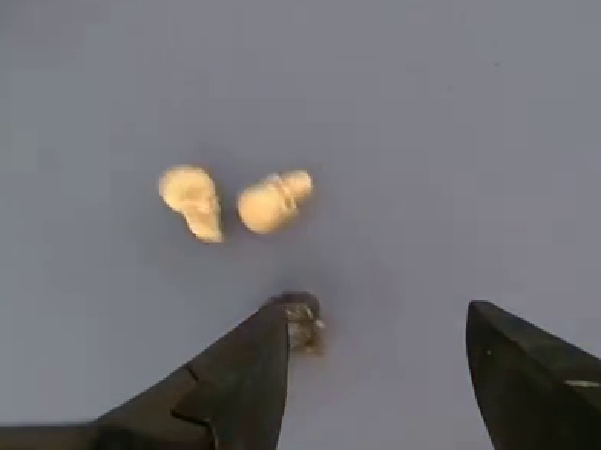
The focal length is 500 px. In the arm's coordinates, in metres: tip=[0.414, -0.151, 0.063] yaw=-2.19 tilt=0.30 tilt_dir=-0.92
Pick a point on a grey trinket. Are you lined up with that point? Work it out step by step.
Grey trinket: at (301, 322)
Where the gripper would land: (342, 289)
Gap right in the picture ≈ -0.014 m
Gap up in the picture ≈ -0.009 m
Picture right, in the arm's axes = (cos(yaw), sin(yaw)) = (cos(-2.19), sin(-2.19)) = (-0.580, -0.814)
Picture up, in the arm's axes = (-sin(yaw), cos(yaw)) = (0.814, -0.580)
Move = gap right × picture right + gap up × picture up = -0.014 × (-0.580, -0.814) + (-0.009) × (0.814, -0.580) = (0.001, 0.017) m
New position = tip + move = (0.414, -0.151) + (0.001, 0.017) = (0.415, -0.134) m
Distance to move = √(0.001² + 0.017²) = 0.017 m
Lined up (within 0.02 m)? 0.017 < 0.02, so yes
